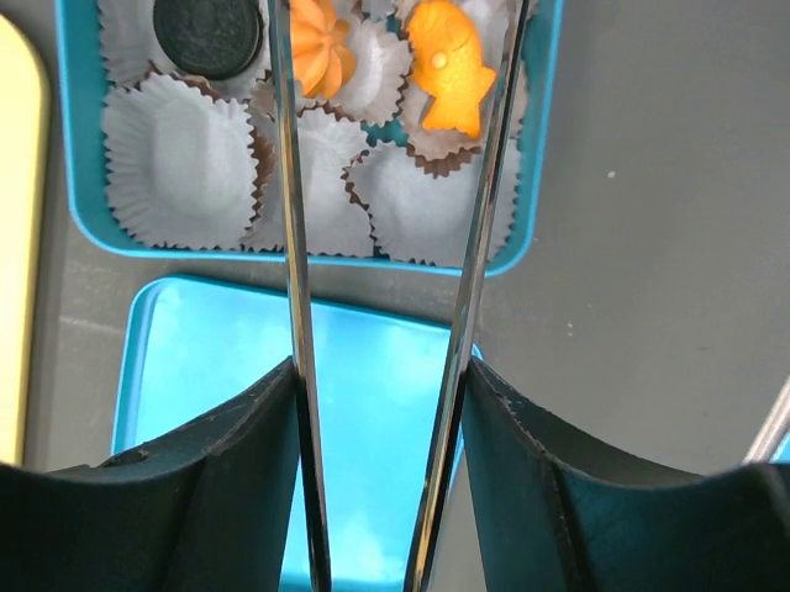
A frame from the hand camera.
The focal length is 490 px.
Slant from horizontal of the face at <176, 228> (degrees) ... 59
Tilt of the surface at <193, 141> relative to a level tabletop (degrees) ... 22
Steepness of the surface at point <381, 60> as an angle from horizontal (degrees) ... 8
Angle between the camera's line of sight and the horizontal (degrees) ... 77
